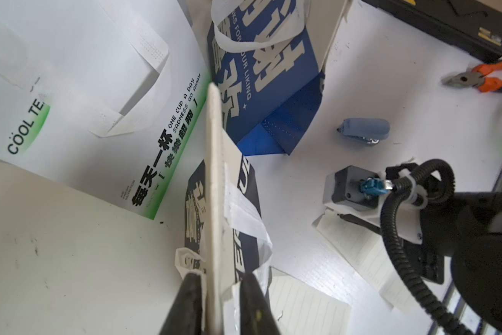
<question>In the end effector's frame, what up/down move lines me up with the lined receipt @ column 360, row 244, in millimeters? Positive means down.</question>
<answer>180</answer>
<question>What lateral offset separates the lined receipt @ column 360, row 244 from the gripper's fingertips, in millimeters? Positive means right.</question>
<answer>186</answer>
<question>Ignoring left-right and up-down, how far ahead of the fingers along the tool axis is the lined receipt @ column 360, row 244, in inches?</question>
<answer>7.2</answer>
